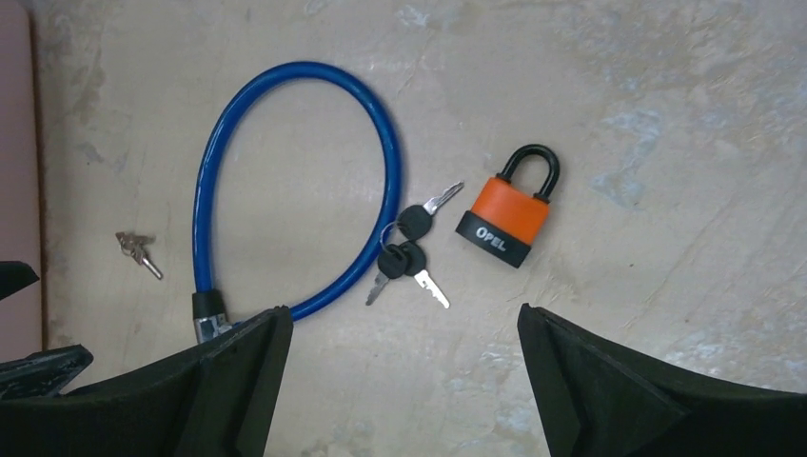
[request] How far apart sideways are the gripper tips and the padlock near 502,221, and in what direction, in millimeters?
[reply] Right by 57 mm.
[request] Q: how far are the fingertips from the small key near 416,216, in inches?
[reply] Approx. 5.6 in.
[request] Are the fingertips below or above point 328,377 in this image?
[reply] Above.
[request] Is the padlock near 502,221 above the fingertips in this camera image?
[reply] Yes.
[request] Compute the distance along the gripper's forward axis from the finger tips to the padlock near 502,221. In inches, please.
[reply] Approx. 3.7 in.
